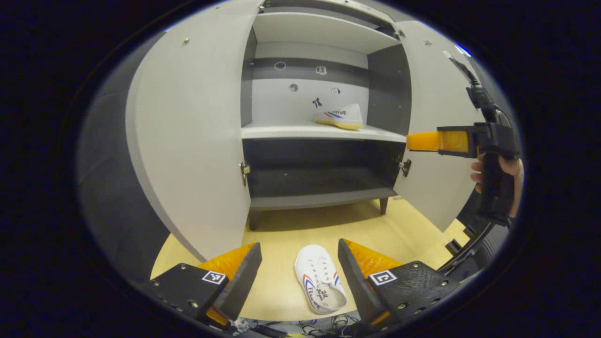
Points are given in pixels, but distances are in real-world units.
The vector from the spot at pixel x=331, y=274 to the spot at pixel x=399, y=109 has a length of 554 mm.
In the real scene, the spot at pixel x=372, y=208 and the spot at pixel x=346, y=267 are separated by 494 mm, point to point.
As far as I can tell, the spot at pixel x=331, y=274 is 243 mm from the camera.
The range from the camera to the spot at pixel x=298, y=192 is 443 mm.
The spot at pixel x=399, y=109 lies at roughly 368 mm from the camera.
